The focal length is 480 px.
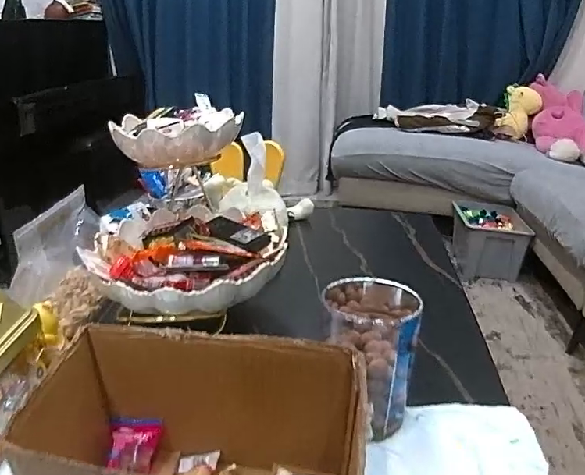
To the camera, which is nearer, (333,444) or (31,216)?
(333,444)

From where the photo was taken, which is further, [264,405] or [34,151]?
[34,151]

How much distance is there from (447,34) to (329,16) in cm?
65.0

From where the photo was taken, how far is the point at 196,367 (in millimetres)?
377

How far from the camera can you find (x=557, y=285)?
5.528 ft

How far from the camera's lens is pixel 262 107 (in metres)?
2.60

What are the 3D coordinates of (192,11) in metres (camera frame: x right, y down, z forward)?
(-0.546, -1.285, 2.434)

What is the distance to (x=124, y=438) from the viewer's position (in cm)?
39.1

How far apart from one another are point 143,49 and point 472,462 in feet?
9.00

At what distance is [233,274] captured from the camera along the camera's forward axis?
0.60 metres

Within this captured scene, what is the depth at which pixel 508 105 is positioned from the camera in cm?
238.9

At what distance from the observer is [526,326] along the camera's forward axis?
1.41 m

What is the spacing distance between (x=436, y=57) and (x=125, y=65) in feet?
5.86

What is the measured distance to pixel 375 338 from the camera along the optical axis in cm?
41.3

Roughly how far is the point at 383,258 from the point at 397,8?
209.1cm

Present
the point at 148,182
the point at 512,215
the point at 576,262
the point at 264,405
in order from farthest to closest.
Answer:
the point at 512,215 > the point at 576,262 > the point at 148,182 > the point at 264,405

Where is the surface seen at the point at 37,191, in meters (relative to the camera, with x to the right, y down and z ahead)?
(-1.084, -0.249, 1.869)

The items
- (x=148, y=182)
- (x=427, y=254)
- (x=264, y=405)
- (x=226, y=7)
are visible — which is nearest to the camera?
(x=264, y=405)

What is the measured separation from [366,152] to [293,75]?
850 mm

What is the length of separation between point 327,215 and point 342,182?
0.94 meters

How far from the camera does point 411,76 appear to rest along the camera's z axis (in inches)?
101.34

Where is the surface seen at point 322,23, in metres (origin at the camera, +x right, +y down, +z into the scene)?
(0.151, -1.183, 2.447)

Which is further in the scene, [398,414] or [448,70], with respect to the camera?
[448,70]
